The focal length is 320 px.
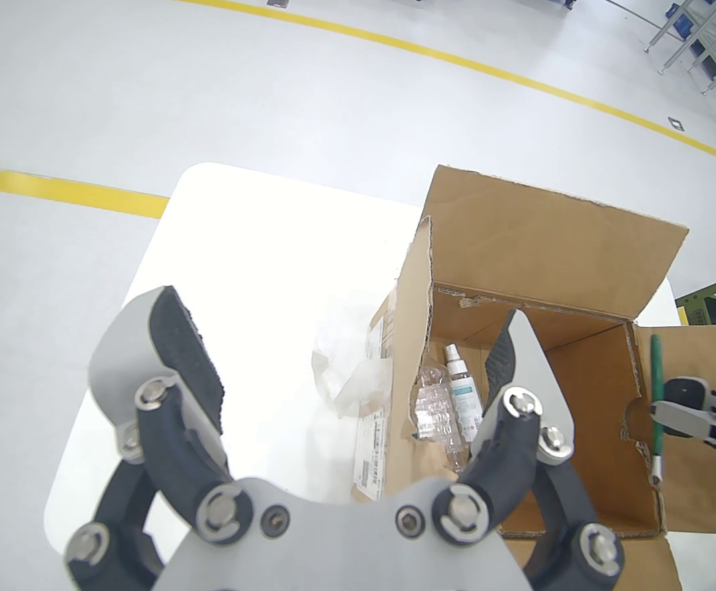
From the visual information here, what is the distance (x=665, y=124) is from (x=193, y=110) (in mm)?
3054

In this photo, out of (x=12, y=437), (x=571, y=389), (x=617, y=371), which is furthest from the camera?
(x=12, y=437)

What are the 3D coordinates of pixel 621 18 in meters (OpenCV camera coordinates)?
(2.486, -2.610, 2.754)

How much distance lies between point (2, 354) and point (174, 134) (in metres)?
1.01

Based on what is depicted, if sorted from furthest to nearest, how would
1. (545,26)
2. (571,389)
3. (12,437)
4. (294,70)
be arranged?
(545,26) → (294,70) → (12,437) → (571,389)

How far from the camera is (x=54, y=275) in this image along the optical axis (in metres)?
0.98

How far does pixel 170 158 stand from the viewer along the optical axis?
4.065ft

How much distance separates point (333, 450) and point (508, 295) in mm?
295

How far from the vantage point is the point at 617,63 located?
2352 millimetres

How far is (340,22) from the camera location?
1.81m

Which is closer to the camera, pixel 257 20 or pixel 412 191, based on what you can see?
pixel 412 191

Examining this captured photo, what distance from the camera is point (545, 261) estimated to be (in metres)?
0.35

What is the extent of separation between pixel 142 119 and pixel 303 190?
123.3 centimetres

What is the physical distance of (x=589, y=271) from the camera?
14.06 inches

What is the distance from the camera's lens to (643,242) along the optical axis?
0.34 metres

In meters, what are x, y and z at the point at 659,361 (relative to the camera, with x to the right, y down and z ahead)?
(0.342, 0.074, 0.350)

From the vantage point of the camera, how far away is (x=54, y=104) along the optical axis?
121.9cm

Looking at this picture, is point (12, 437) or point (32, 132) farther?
point (32, 132)

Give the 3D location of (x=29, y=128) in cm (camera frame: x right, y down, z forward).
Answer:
(-134.6, -68.8, 115.5)

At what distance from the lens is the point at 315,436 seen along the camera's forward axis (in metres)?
0.42

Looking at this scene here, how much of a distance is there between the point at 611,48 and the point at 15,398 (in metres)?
4.16

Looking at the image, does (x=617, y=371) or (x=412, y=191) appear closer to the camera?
(x=617, y=371)

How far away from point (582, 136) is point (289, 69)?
1723 millimetres
